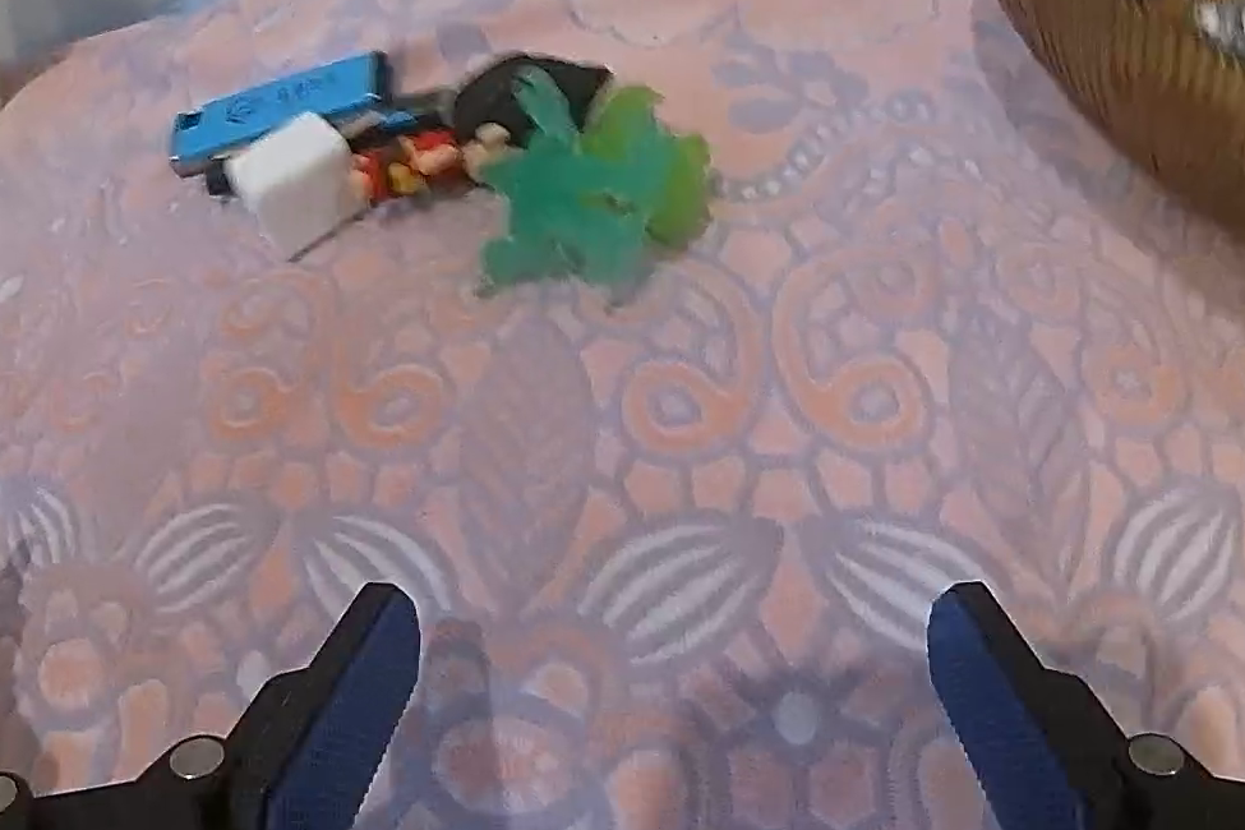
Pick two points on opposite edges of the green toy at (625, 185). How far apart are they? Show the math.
Actual size ≈ 5.4 cm
Opposite edges: (480, 178), (706, 189)
Size in the image = √((706 − 480)² + (189 − 178)²) = 226 px
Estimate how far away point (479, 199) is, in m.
0.200
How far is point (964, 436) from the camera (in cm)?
14.6
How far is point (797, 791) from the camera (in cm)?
10.9
